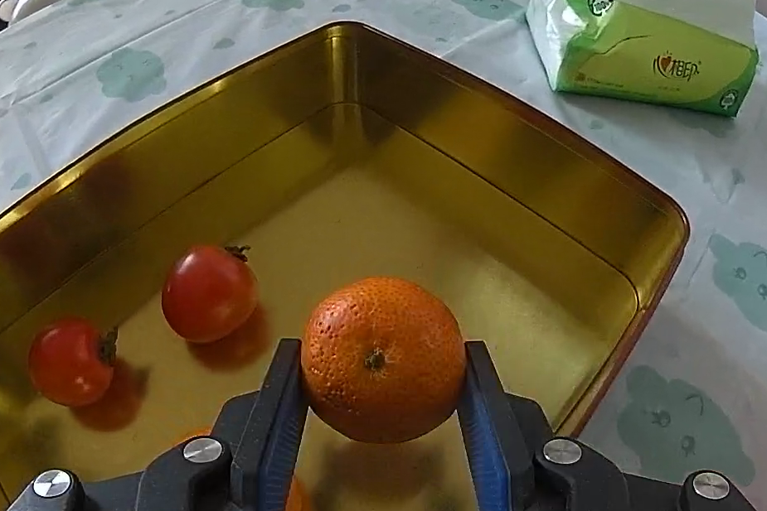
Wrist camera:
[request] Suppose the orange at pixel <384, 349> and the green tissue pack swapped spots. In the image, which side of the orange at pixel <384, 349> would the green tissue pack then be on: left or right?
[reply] Left.
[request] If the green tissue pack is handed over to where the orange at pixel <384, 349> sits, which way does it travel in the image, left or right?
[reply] Left.
